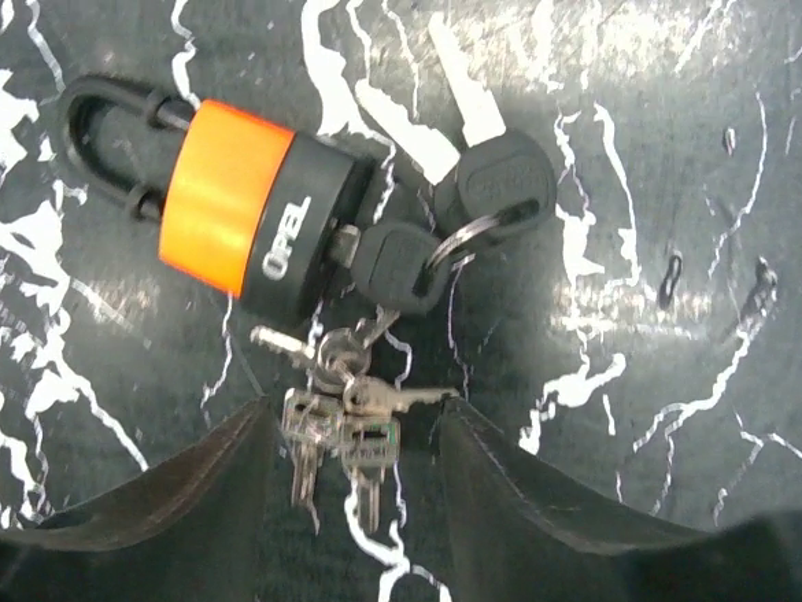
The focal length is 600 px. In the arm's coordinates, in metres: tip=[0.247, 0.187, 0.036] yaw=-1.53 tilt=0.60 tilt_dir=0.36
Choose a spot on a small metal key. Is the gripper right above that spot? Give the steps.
Small metal key: pixel (372, 398)
Where the gripper would land: (352, 370)
Error right in the picture ≈ 0.006 m
Error up in the picture ≈ -0.008 m
Picture right, in the arm's axes = (cos(yaw), sin(yaw)) = (cos(-1.53), sin(-1.53)) = (0.041, -0.999)
Picture up, in the arm's axes = (-sin(yaw), cos(yaw)) = (0.999, 0.041)
Move = error right × picture right + error up × picture up = 0.006 × (0.041, -0.999) + (-0.008) × (0.999, 0.041) = (-0.008, -0.006) m
Target = tip + move = (0.247, 0.187) + (-0.008, -0.006) = (0.239, 0.181) m
Length of the move = √((-0.008)² + (-0.006)²) = 0.010 m
Lined up (within 0.02 m)? 0.010 < 0.02, so yes
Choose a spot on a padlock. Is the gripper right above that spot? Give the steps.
Padlock: pixel (266, 188)
Where the gripper would land: (352, 370)
Error right in the picture ≈ -0.014 m
Error up in the picture ≈ 0.053 m
Picture right, in the arm's axes = (cos(yaw), sin(yaw)) = (cos(-1.53), sin(-1.53)) = (0.041, -0.999)
Picture up, in the arm's axes = (-sin(yaw), cos(yaw)) = (0.999, 0.041)
Move = error right × picture right + error up × picture up = -0.014 × (0.041, -0.999) + 0.053 × (0.999, 0.041) = (0.052, 0.016) m
Target = tip + move = (0.247, 0.187) + (0.052, 0.016) = (0.299, 0.203) m
Length of the move = √(0.052² + 0.016²) = 0.054 m
Lined up (within 0.02 m)? 0.054 ≥ 0.02, so no
